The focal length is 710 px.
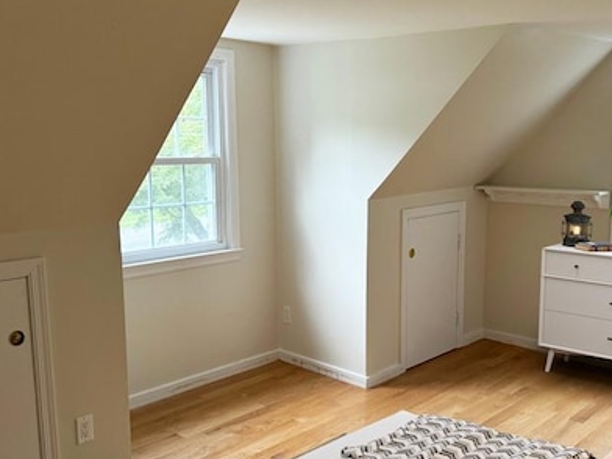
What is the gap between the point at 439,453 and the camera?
2.33 metres

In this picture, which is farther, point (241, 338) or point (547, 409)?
point (241, 338)

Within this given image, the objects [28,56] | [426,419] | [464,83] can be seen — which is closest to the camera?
[28,56]

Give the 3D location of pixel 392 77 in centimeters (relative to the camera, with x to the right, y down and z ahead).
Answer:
(50, -86, 407)

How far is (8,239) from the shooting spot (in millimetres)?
2820

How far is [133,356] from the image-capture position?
416cm

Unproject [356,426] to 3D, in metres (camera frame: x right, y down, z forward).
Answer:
(0.28, 1.08, 3.86)

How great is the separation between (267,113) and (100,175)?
2.00 m

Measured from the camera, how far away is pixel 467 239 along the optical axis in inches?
202

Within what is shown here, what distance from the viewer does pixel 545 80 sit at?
423 cm

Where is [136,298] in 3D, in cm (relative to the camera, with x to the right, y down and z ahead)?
(-96, 40, 415)

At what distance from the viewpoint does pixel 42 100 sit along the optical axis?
7.93 feet

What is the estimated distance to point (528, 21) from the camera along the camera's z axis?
338 cm

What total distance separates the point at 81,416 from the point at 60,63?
5.00 feet

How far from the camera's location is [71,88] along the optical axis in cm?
244

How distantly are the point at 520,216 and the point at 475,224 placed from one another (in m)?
0.33

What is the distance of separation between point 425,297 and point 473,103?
1.45 m

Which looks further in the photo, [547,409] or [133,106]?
[547,409]

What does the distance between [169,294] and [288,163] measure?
3.80 feet

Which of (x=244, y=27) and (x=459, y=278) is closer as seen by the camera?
(x=244, y=27)

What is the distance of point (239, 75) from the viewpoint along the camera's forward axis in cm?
451

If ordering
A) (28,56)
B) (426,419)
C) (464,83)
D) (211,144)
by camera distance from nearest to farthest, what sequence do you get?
(28,56) < (426,419) < (464,83) < (211,144)

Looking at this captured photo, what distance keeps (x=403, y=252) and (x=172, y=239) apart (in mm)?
1452
